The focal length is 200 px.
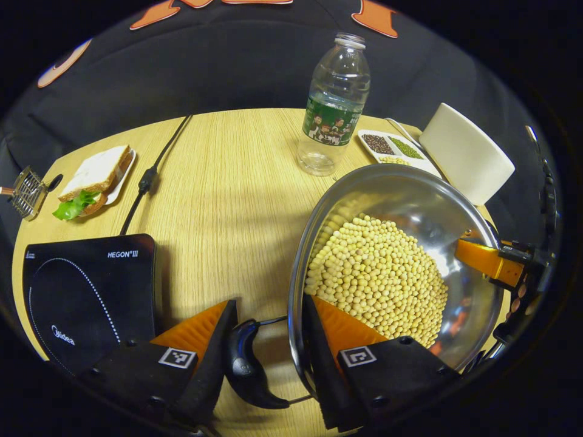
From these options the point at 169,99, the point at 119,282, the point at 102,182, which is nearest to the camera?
the point at 119,282

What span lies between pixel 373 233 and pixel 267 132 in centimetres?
26.0

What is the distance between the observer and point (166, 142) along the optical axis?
269 millimetres

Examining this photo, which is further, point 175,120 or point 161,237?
point 175,120

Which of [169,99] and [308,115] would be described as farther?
[169,99]

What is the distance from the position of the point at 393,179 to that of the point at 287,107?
39.8 cm

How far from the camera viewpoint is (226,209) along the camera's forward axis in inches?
8.10

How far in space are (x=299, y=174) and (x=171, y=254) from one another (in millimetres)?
193

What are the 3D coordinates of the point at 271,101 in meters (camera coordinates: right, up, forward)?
(-0.039, 0.331, 0.401)

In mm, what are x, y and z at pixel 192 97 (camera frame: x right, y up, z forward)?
(-219, 329, 327)

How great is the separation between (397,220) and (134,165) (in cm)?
38.4

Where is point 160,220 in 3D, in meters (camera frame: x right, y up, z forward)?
(-0.147, -0.002, 0.182)

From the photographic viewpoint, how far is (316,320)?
0.100 meters

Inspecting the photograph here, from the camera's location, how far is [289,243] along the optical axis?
194 millimetres

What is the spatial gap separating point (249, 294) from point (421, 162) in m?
0.379

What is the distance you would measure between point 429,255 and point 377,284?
3.70 inches

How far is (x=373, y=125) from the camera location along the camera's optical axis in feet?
1.322

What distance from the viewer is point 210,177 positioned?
23.0 cm

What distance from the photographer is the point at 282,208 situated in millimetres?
218

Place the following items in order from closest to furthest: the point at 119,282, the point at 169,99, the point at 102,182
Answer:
the point at 119,282
the point at 102,182
the point at 169,99

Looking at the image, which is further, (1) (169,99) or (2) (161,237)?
(1) (169,99)

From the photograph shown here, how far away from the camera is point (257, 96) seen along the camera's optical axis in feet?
1.241

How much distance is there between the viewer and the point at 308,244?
118mm
